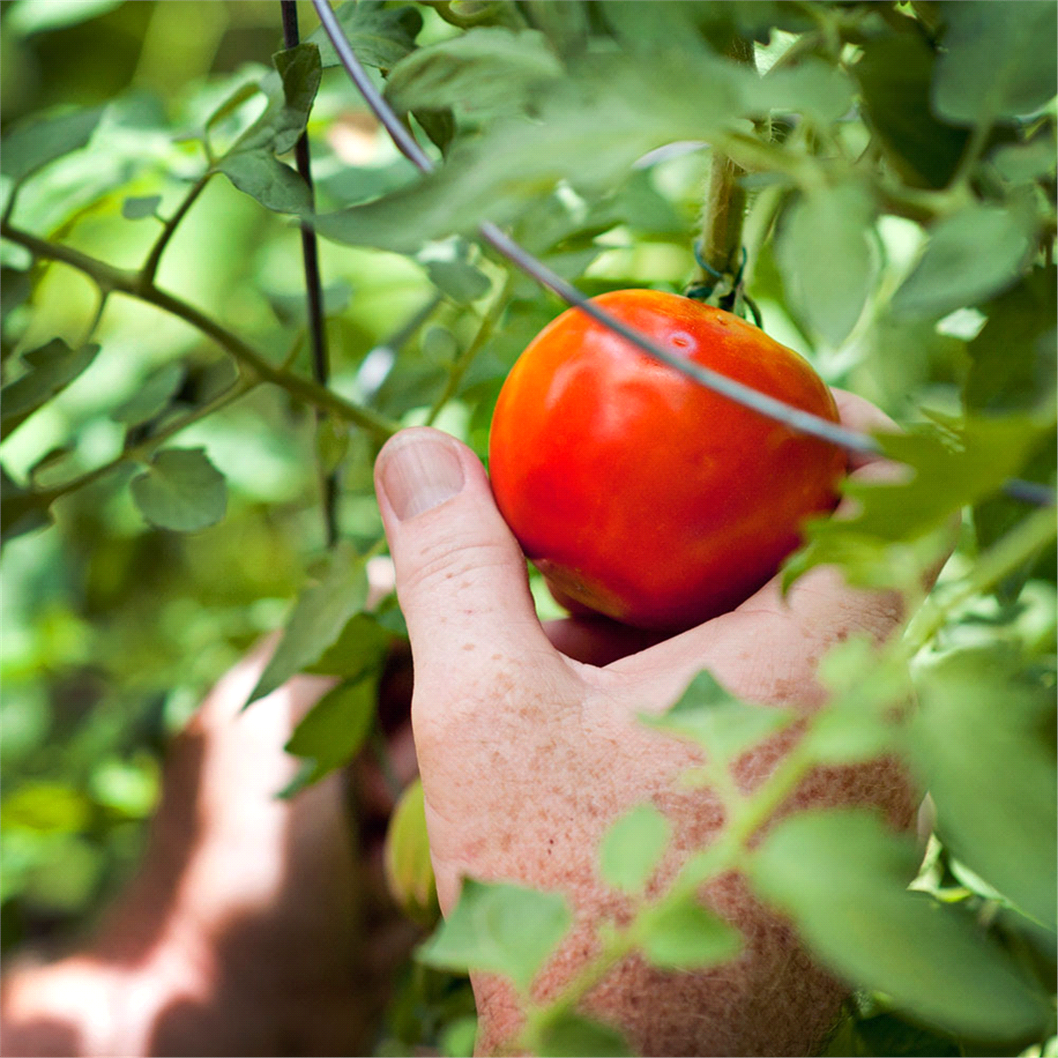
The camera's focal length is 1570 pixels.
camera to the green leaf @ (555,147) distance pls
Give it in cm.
It's 24.8 centimeters away.
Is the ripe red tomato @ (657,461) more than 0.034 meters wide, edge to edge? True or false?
true
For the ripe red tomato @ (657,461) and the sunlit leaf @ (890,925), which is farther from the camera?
That would be the ripe red tomato.
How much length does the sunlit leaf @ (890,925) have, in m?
Best guess, 0.049 meters.
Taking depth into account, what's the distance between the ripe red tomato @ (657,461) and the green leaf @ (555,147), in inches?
Straight line: 4.6 inches.
